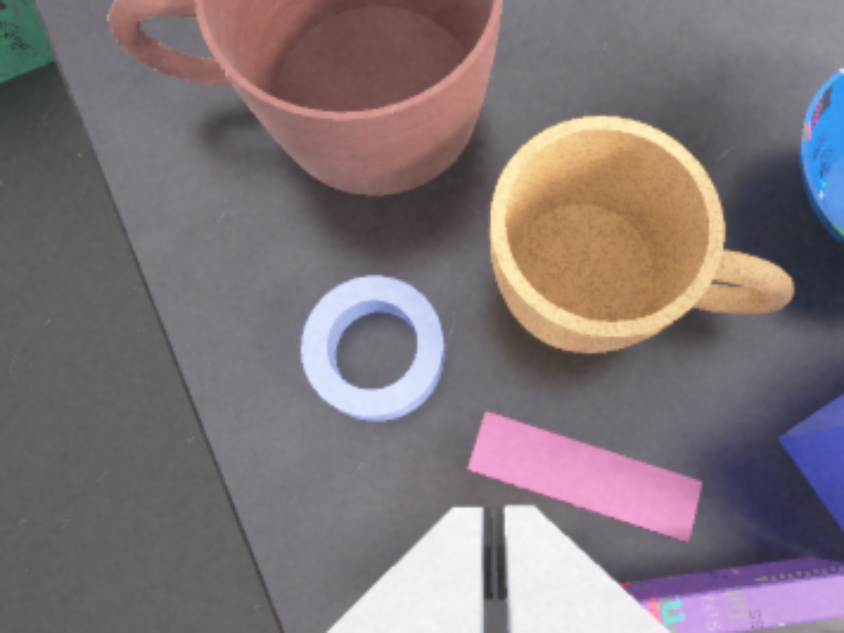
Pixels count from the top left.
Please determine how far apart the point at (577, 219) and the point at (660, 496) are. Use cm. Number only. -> 10.5
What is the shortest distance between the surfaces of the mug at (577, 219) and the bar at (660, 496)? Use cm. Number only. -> 2.9
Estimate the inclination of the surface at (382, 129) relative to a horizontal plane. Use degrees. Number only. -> 88
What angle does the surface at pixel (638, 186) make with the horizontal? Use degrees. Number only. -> 84
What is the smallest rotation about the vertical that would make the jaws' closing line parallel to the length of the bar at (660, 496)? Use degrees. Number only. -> 19
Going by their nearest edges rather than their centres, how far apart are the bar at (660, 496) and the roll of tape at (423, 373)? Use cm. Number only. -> 2.1
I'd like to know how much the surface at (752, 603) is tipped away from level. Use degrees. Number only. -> 0
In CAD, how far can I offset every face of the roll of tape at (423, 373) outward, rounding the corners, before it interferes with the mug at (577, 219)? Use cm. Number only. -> 2.4
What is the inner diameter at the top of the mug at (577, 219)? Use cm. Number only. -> 6.3
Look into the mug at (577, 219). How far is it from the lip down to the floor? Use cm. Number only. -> 5.5
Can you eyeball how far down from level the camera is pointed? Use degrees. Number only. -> 77
